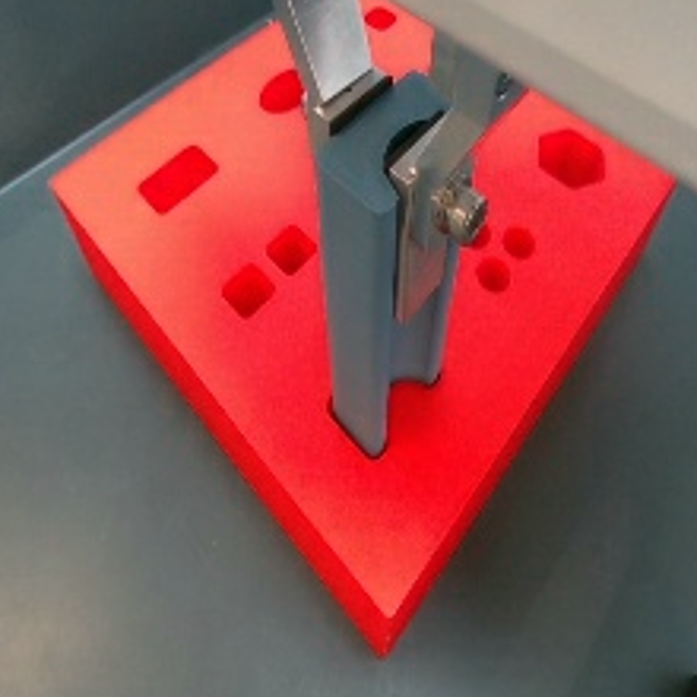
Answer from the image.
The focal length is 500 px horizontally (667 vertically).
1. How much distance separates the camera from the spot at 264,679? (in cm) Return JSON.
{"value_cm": 18.8}
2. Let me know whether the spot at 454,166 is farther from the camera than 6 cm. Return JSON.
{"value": true}
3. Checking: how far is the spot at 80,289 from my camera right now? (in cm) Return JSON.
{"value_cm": 28.0}
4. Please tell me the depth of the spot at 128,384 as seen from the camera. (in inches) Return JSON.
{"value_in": 9.9}
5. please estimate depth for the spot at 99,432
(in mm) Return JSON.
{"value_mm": 238}
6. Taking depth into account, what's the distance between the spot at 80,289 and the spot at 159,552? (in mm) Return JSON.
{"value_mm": 134}
